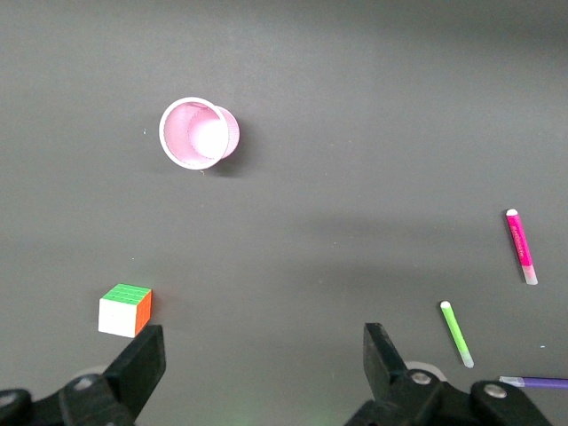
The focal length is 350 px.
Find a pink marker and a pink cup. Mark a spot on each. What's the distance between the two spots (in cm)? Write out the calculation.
Pink marker: at (516, 225), depth ~ 53.0 cm
Pink cup: at (198, 130), depth ~ 52.4 cm
Gap across the image ~ 51.2 cm
Depth gap = 53.0 - 52.4 = 0.6 cm
Distance = sqrt(gap across the image**2 + depth gap**2) = sqrt(51.2**2 + 0.6**2) = 51.2 cm
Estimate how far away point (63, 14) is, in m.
0.502
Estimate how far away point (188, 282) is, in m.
0.593
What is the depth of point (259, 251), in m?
0.572
